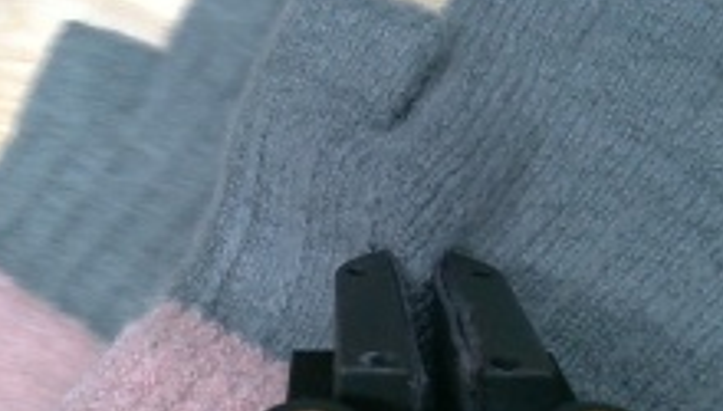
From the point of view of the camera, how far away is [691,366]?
0.351ft

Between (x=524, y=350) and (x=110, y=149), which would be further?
(x=110, y=149)

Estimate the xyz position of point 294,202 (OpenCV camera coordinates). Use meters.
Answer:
(-0.014, 0.000, 0.148)

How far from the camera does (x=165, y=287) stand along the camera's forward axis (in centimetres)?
15.5

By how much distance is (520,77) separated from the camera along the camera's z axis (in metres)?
0.134

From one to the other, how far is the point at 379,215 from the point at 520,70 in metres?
0.037

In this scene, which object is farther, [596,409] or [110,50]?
[110,50]

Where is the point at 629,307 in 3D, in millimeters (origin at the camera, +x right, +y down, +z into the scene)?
(43, 16, 114)

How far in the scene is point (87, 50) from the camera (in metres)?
0.184

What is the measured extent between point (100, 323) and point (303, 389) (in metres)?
0.086

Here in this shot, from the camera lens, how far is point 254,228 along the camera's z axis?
152mm

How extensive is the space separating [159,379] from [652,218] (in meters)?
0.095

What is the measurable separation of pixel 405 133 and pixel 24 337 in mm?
94

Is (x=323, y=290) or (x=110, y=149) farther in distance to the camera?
(x=110, y=149)

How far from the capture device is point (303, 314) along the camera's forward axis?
13.9 centimetres

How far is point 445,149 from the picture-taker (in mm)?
135

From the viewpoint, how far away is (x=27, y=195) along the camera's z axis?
0.168 meters

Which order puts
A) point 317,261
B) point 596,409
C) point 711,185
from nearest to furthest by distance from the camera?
point 596,409 → point 711,185 → point 317,261

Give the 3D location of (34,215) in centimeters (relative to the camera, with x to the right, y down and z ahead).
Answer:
(-7.7, 0.2, 16.5)

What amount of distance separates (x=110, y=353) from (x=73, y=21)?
0.093 m

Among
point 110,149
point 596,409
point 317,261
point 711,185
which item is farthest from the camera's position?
point 110,149

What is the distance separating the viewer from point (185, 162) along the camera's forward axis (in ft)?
0.553

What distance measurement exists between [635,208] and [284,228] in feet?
0.222
